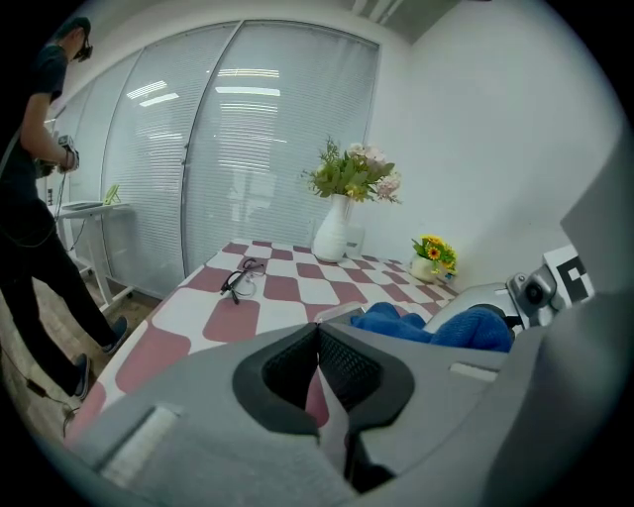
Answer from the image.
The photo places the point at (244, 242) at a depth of 46.2 centimeters.
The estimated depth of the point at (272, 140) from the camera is 72.9 centimeters.
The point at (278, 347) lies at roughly 7.1 centimeters from the camera.
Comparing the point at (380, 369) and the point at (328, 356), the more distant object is the point at (328, 356).
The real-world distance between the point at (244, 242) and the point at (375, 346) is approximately 48.4 centimeters.
